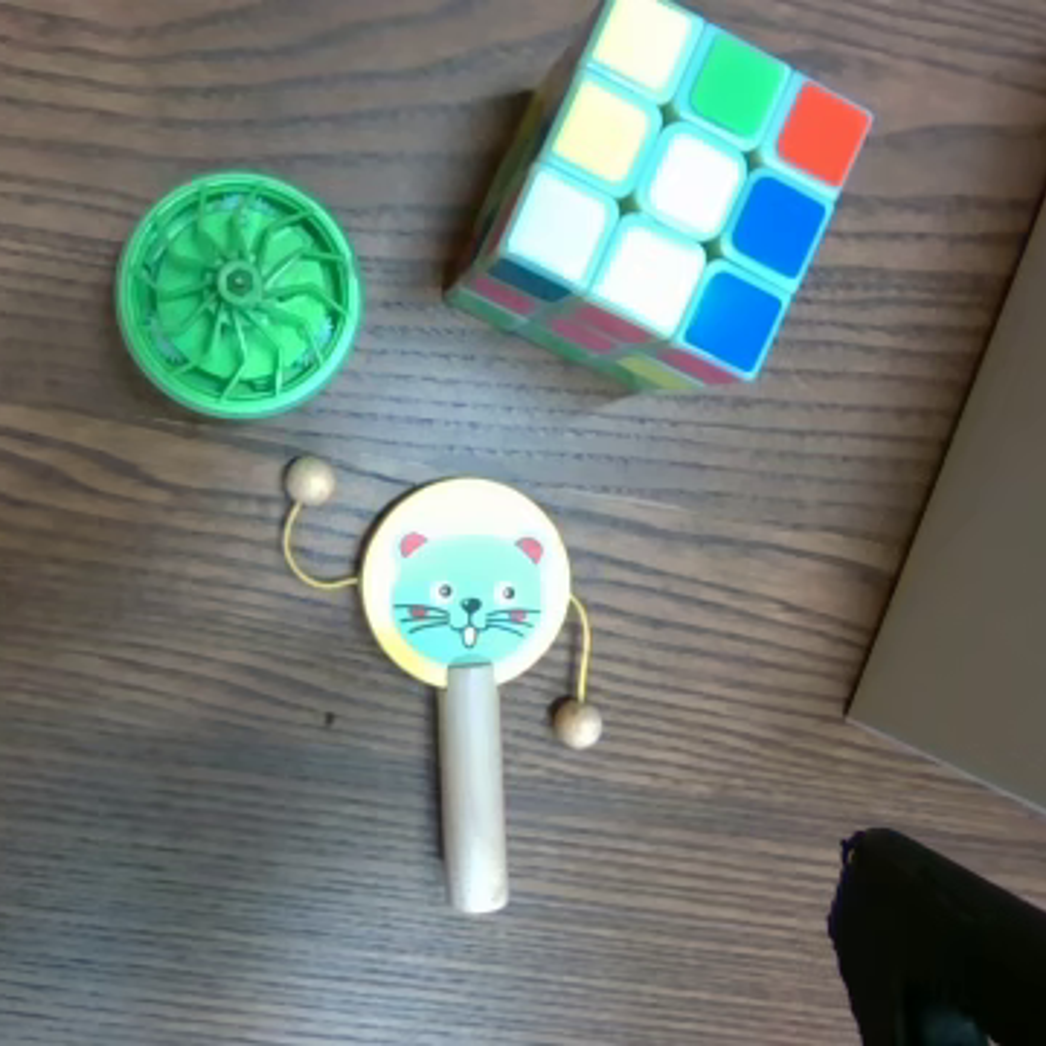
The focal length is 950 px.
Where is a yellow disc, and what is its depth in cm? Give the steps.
Pixel: (466, 576)
Edges: (361, 582), (568, 582)
Apparent size = 568 − 361 = 207 px
Actual size ≈ 4.9 cm
Depth = focal length × actual size / apparent size = 950 × 4.9 / 207 = 22.5 cm
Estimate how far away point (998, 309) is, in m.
0.245
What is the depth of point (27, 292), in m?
0.214
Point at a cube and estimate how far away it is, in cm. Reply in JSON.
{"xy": [684, 149], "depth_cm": 17.3}
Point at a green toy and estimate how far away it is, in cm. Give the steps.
Pixel: (239, 294)
Edges: (117, 294), (361, 294)
Apparent size = 361 − 117 = 244 px
Actual size ≈ 5.1 cm
Depth = focal length × actual size / apparent size = 950 × 5.1 / 244 = 19.9 cm
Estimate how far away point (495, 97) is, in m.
0.224
